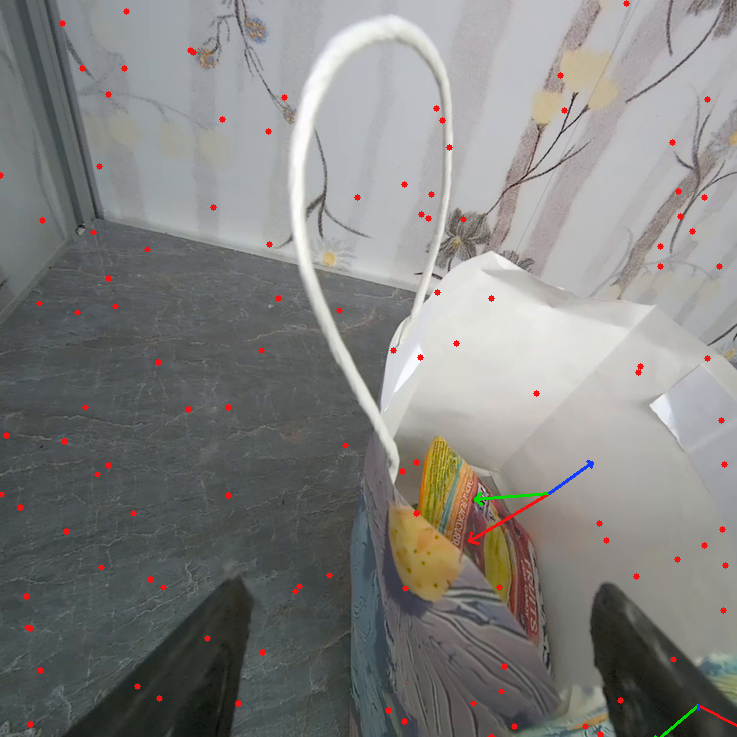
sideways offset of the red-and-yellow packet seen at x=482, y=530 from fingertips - right by 1.7 inches
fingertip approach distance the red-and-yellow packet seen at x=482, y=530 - 5.2 inches
